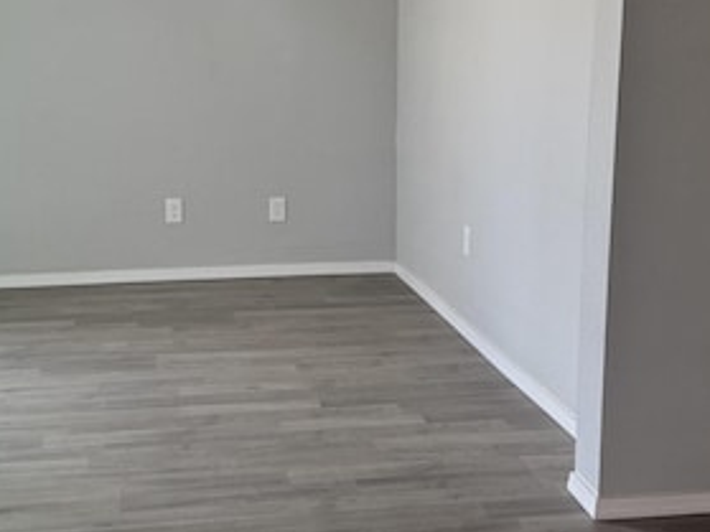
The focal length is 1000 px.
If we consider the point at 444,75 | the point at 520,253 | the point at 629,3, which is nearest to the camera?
the point at 629,3

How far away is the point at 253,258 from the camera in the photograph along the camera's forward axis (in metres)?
5.65

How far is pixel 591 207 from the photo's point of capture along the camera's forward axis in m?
2.89

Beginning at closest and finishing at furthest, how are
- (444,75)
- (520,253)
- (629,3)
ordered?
(629,3) < (520,253) < (444,75)

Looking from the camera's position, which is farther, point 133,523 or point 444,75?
point 444,75

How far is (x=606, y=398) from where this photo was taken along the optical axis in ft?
9.47

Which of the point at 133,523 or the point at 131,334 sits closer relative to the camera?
the point at 133,523

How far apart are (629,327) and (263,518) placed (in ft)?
3.86

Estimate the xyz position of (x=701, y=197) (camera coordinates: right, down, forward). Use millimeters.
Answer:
(967, -195, 2791)

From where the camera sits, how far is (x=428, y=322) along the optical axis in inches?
192

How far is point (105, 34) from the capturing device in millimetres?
5199

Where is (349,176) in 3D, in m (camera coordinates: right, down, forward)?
(-0.03, -0.51, 5.66)

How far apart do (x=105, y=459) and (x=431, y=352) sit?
1615 mm

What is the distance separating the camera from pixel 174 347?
4397 millimetres

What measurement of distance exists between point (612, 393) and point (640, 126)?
2.50 ft

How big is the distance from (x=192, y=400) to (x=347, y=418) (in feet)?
1.96

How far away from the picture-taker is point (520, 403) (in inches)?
151

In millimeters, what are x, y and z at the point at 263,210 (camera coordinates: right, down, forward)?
(-512, -319, 5599)

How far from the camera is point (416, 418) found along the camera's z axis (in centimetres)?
368

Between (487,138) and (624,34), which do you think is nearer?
(624,34)

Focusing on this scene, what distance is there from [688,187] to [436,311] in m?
2.35

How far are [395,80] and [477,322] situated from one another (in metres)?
1.69

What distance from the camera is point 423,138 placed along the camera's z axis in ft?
17.1
